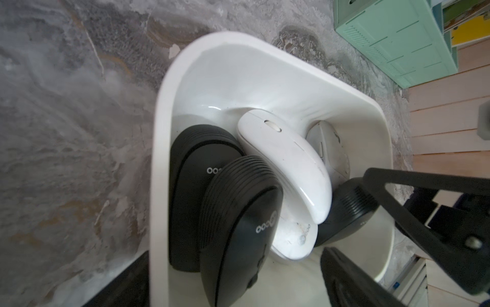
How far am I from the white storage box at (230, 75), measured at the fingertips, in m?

0.102 m

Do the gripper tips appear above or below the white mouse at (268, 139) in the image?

below

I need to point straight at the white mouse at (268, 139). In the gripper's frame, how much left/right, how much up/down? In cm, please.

right 2.1 cm; up 4.0 cm

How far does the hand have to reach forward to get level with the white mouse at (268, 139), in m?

0.060 m

